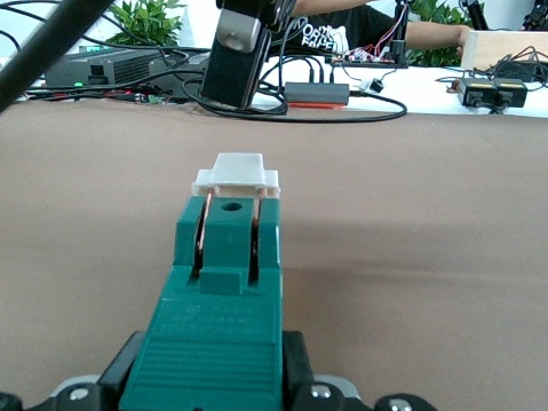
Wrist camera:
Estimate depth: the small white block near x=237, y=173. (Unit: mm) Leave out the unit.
211

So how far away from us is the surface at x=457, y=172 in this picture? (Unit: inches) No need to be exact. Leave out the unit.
15

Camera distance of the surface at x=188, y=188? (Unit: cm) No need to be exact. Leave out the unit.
33

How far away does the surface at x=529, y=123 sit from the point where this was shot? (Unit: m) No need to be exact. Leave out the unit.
0.56

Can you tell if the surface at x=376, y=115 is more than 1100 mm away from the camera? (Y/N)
N

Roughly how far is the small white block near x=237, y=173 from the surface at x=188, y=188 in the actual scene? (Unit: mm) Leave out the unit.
133

